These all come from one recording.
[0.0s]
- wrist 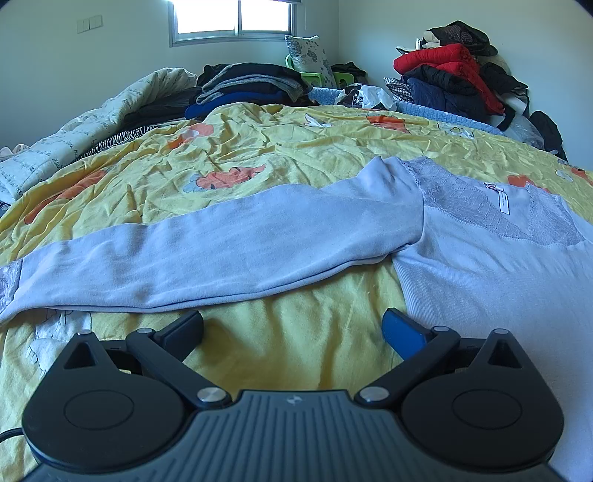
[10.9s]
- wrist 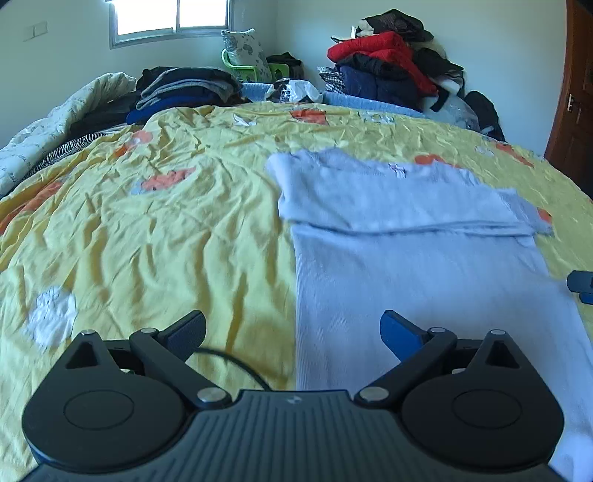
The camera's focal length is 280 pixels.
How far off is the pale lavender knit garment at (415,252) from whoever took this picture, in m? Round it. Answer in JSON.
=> {"result_m": 0.24}
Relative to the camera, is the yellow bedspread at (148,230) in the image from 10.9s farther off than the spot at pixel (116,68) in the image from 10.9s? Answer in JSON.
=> {"result": false}
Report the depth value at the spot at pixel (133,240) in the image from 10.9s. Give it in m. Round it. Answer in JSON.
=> {"result_m": 0.24}
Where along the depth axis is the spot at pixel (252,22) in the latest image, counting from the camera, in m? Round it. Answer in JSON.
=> {"result_m": 1.98}
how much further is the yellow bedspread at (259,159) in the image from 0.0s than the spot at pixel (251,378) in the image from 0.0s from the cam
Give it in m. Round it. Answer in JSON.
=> {"result_m": 0.21}
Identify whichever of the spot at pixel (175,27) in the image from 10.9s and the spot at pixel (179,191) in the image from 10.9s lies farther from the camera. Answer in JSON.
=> {"result": "spot at pixel (175,27) in the image from 10.9s"}
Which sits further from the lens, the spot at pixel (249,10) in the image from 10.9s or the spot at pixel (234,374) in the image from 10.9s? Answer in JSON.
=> {"result": "spot at pixel (249,10) in the image from 10.9s"}
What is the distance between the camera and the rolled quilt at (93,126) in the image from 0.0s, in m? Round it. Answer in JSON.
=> {"result_m": 0.61}
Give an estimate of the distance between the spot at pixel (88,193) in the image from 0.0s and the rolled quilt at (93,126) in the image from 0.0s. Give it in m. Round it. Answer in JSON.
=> {"result_m": 0.51}
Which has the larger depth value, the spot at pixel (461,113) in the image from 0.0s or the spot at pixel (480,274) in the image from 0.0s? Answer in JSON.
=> {"result": "spot at pixel (461,113) in the image from 0.0s"}
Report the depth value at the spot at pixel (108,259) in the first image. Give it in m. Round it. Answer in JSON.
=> {"result_m": 0.17}
